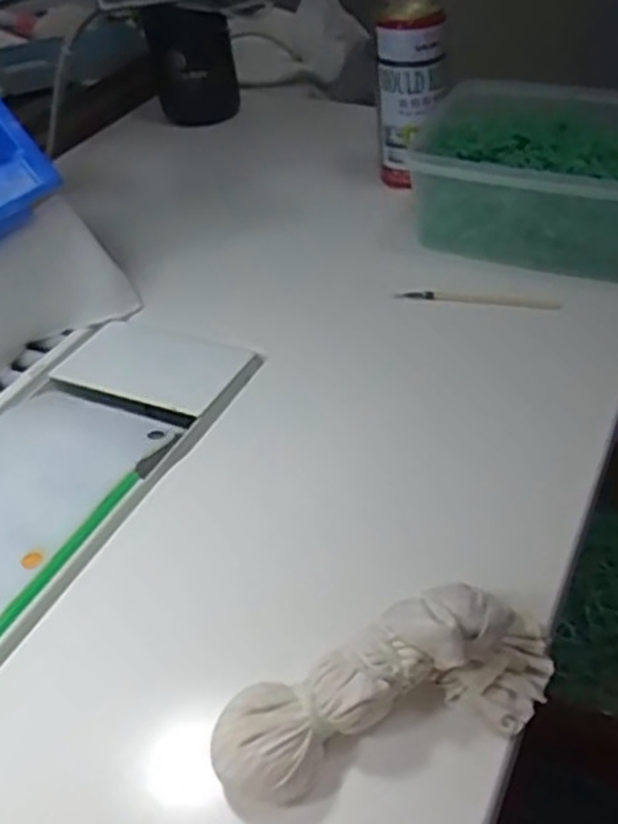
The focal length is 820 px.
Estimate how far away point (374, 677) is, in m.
0.354
